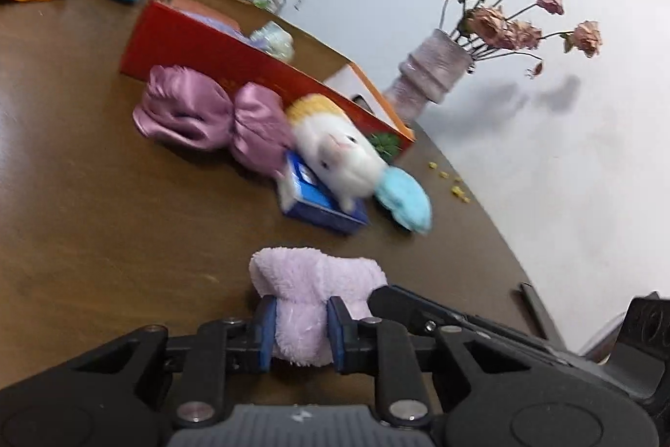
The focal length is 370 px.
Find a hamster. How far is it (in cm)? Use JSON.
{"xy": [330, 144], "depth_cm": 24.5}
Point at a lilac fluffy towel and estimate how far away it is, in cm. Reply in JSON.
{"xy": [303, 278], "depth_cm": 15.0}
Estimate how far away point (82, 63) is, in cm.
23.5
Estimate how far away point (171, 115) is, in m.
0.226
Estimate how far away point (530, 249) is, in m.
0.705
